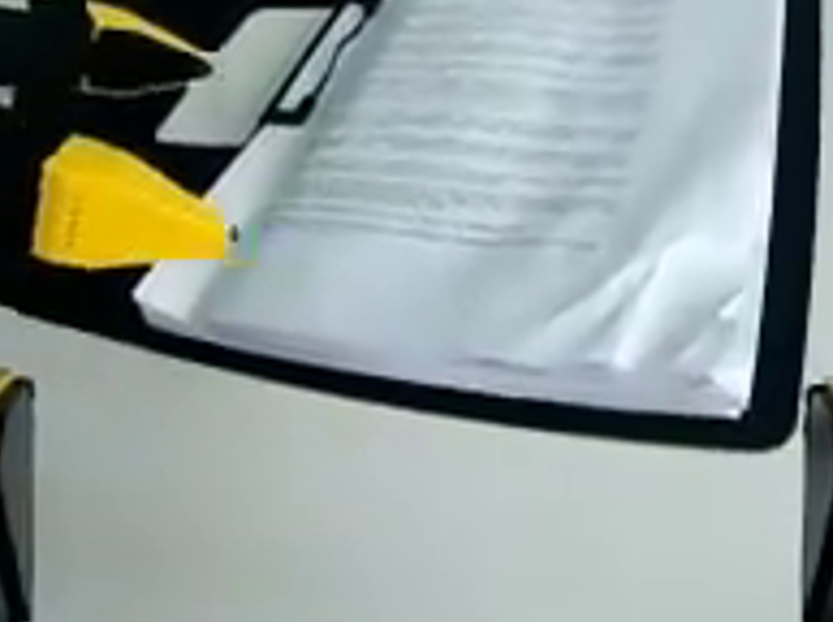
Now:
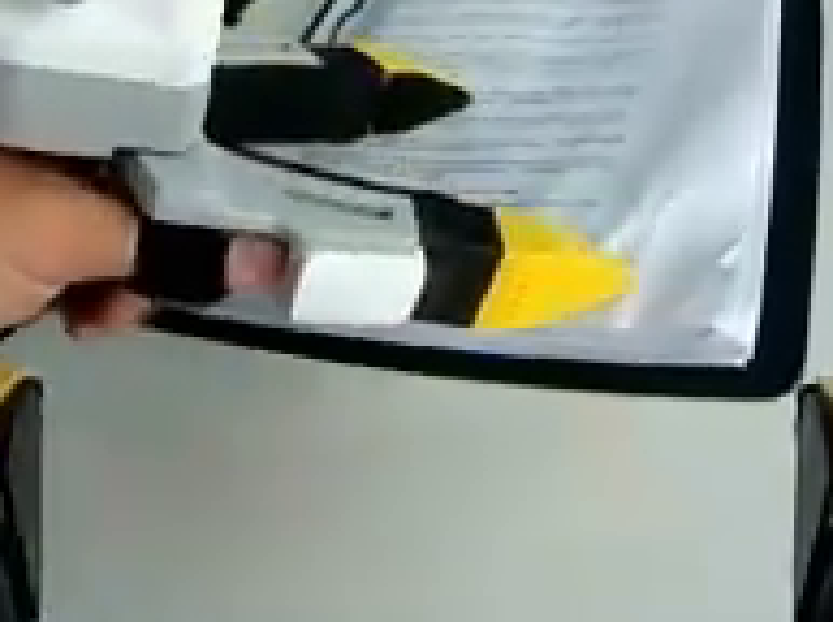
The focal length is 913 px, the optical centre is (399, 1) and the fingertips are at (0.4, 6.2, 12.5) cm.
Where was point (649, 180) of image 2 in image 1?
[650, 224]
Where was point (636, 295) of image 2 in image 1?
[634, 341]
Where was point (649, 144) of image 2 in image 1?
[651, 188]
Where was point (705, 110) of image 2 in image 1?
[706, 155]
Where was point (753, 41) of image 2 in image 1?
[754, 87]
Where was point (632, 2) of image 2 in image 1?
[635, 42]
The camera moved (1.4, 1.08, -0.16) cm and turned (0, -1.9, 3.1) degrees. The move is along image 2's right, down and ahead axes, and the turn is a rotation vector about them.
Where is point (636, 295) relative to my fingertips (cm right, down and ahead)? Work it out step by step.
In image 1: (634, 341)
Lens distortion: too large to triangulate
Estimated depth ≈ 23.7 cm
Right of the camera ≈ 6.5 cm
Down from the camera ≈ 8.1 cm
From the fingertips = (right, down, depth) - fingertips = (6.5, 8.1, 23.7) - (0.4, 6.2, 12.5) = (6.1, 1.9, 11.2) cm
Between the fingers? no
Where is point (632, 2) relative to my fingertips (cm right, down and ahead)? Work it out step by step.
In image 1: (635, 42)
Lens distortion: small
With the camera's turn undone = (635, 42) rotated by (0, 1.9, -3.1) degrees = (669, 29)
Parallax in x = 669 - 632 = 37 px
Pixels from centre = 669 - 399 = 270 px
Depth = (focal length × move right - pixels from centre × move ahead) / parallax = (913 × 1.4 - 270 × (-0.16)) / 37 = (1278.2 - (-43.2)) / 37 = 1321.4 / 37 = 35.7 cm
Right of the camera ≈ 9.3 cm
Down from the camera ≈ 0.0 cm
From the fingertips = (right, down, depth) - fingertips = (9.3, 0.0, 35.7) - (0.4, 6.2, 12.5) = (8.9, -6.2, 23.2) cm
Between the fingers? no
